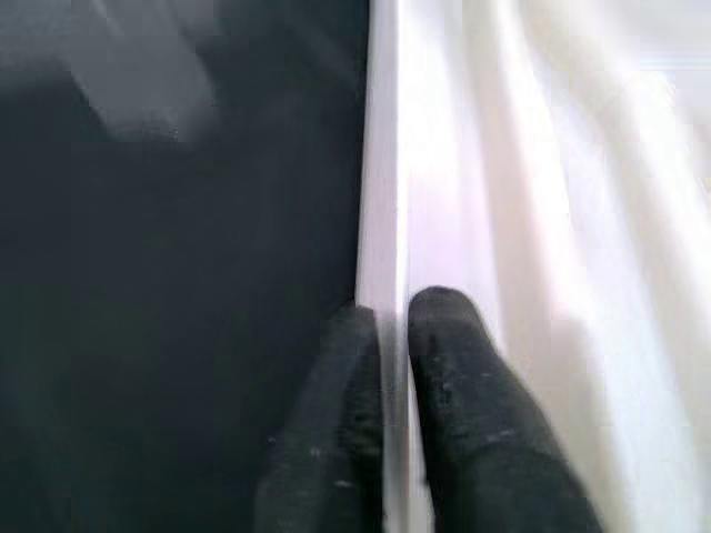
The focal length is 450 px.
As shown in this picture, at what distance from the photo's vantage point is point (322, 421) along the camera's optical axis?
0.061m

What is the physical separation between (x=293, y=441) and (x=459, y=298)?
0.042 m

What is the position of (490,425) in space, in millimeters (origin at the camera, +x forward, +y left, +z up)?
(57, -17, -21)

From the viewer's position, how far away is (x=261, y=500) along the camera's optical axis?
0.184ft

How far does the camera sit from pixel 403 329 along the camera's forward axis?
0.089 m

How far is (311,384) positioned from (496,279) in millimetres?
101

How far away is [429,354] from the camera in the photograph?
2.78 inches

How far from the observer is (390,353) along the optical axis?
0.294ft

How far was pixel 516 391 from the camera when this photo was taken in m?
0.060

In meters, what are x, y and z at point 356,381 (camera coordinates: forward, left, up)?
(0.066, 0.000, -0.018)

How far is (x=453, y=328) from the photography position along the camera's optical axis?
73mm

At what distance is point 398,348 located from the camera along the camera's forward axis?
0.089 m

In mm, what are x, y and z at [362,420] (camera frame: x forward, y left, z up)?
(62, -1, -22)

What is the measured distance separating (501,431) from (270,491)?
30 millimetres

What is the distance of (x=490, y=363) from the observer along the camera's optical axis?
0.065 meters
